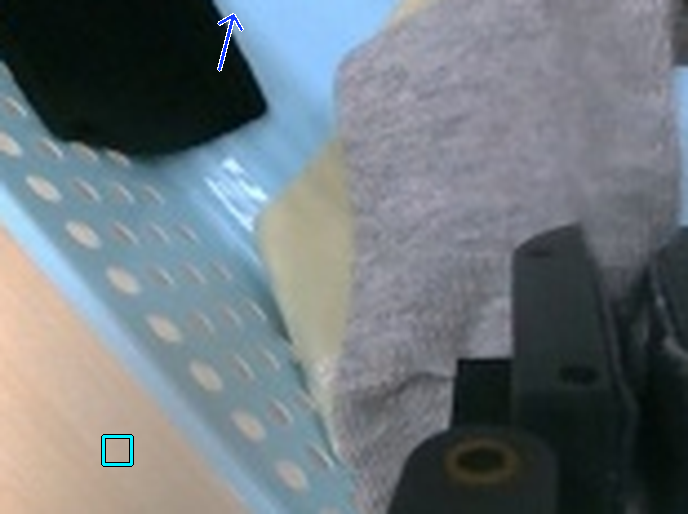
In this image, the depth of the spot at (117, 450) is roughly 31.9 cm.
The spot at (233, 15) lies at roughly 30.7 cm from the camera.
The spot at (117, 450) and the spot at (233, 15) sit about 13.9 cm from each other.
